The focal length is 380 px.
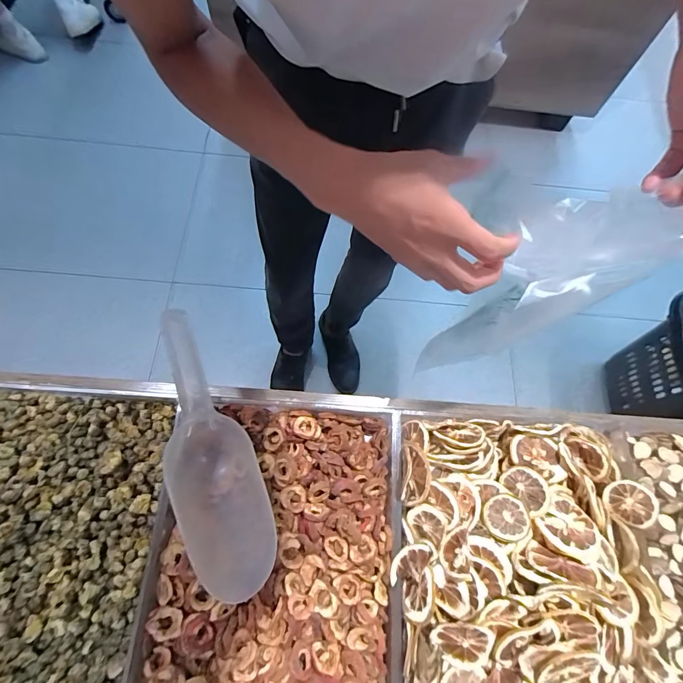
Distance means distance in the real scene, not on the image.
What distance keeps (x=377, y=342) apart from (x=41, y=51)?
6.721 ft

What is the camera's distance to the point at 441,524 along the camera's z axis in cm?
30.8

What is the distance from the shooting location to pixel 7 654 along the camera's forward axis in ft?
0.94

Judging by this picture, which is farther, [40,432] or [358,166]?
[40,432]

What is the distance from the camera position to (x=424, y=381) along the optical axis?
1.27 metres

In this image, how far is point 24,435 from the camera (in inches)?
13.73

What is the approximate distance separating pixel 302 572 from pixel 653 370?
1240mm

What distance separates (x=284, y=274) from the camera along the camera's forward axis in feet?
2.42

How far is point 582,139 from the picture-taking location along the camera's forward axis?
181.3 cm

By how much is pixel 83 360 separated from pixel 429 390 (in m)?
1.23

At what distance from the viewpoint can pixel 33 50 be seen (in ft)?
5.59

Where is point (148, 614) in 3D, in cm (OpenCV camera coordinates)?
(-15.1, 21.3, 29.3)

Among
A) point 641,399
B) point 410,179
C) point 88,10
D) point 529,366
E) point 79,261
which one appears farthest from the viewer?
point 88,10

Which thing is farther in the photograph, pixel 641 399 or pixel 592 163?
pixel 592 163

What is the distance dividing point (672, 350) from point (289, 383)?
1.04 meters

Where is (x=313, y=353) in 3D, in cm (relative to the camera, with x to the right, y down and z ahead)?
(-9.4, 4.0, 126.1)

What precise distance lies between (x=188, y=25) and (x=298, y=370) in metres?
0.94

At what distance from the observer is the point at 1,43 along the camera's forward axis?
1.69 m

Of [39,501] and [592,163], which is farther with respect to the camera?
[592,163]

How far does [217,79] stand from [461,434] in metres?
0.38

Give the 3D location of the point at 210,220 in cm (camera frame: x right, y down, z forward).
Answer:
(-49.9, -45.9, 142.5)

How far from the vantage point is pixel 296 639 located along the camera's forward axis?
0.29m

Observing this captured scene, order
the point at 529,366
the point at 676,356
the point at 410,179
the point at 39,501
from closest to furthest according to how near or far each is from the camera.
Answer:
the point at 410,179
the point at 39,501
the point at 676,356
the point at 529,366
